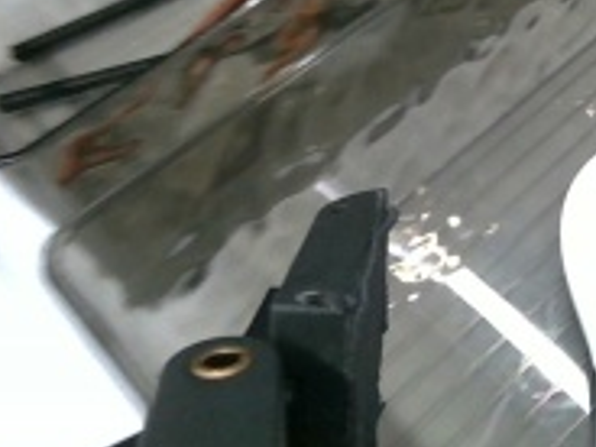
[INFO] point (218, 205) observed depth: 19 cm
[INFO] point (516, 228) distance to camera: 22 cm
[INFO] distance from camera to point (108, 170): 19 cm
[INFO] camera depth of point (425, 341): 21 cm
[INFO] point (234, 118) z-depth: 17 cm
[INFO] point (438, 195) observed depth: 23 cm
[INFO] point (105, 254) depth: 17 cm
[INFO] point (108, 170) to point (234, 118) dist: 4 cm
